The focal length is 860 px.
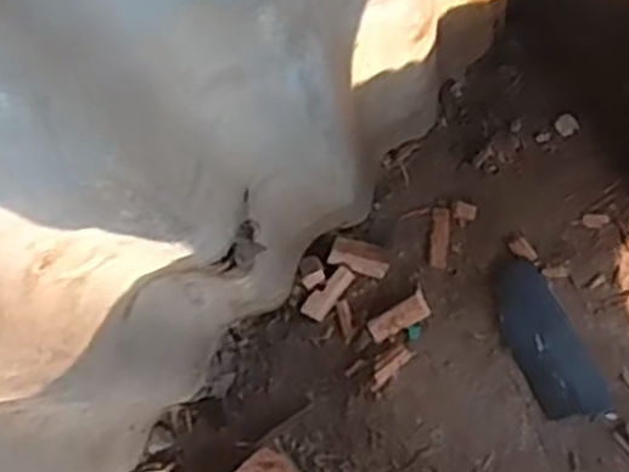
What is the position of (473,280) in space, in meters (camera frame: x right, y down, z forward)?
(0.110, 0.030, 0.593)

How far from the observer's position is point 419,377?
58.3 centimetres

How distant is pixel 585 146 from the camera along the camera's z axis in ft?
1.997

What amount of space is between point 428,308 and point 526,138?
14.3 centimetres

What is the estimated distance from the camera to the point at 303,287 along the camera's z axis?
1.985 ft

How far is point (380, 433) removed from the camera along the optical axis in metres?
0.582

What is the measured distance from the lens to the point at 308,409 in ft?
1.947

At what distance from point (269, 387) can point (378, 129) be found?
19.4cm

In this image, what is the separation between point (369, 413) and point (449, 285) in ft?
0.326

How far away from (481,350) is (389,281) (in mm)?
77

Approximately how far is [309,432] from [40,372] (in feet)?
0.928

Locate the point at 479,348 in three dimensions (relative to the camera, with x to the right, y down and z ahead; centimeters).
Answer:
(11.2, 7.5, 58.1)

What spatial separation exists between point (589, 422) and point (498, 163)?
18.6 centimetres

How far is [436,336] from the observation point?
58.5cm

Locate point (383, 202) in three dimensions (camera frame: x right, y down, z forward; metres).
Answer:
(0.050, -0.024, 0.614)

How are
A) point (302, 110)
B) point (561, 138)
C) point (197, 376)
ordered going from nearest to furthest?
point (302, 110) → point (197, 376) → point (561, 138)

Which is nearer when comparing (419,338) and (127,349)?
(127,349)

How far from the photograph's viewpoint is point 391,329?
590 millimetres

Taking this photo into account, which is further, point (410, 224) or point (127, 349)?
point (410, 224)

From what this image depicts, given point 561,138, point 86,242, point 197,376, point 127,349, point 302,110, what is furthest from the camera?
point 561,138

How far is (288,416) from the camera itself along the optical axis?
1.948 ft

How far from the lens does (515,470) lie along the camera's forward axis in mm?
566
